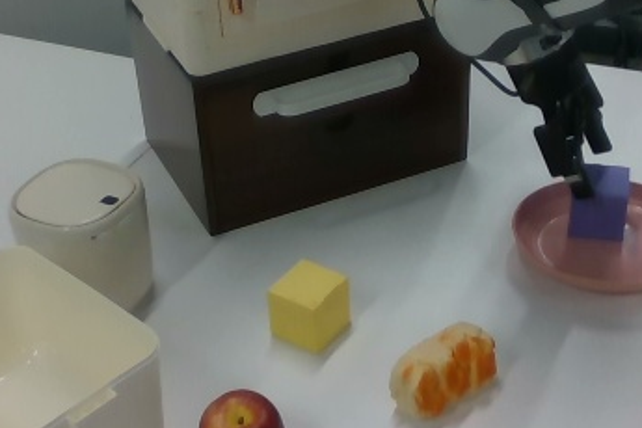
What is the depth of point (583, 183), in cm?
120.3
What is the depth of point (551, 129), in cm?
116.9
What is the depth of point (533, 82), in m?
1.181
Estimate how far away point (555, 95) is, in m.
1.180
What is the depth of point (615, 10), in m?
0.898
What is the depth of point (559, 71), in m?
1.171
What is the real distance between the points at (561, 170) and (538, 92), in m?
0.085
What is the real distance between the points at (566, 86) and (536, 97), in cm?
3.2
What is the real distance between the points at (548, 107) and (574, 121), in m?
0.036
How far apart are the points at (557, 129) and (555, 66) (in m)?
0.065
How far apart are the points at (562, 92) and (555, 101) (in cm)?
1.2
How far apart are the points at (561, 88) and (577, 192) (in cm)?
11.7
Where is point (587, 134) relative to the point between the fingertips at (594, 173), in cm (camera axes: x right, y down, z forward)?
0.0, -4.4, 2.7
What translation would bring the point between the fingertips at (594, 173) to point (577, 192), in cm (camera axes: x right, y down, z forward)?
-3.1, 1.9, -4.3
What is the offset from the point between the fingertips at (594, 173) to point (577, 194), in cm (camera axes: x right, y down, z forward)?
-3.1, 2.1, -4.3
